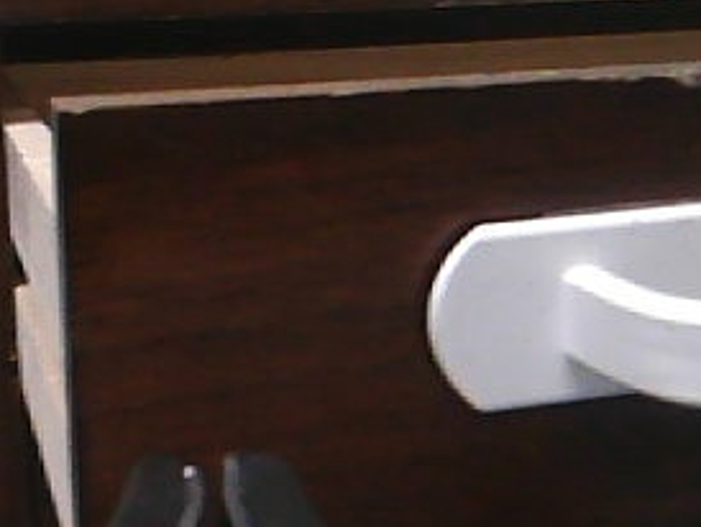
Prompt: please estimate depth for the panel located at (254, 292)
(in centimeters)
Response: The camera is 18.8 centimeters from the panel located at (254, 292).

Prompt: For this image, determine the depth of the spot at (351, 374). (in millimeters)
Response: 196 millimeters, roughly.

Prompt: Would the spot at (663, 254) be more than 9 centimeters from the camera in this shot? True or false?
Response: true

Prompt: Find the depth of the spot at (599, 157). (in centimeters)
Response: I'd estimate 20.3 centimeters.

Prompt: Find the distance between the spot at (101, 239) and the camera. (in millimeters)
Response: It's about 178 millimeters away.

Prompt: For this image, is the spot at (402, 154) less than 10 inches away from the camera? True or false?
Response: true

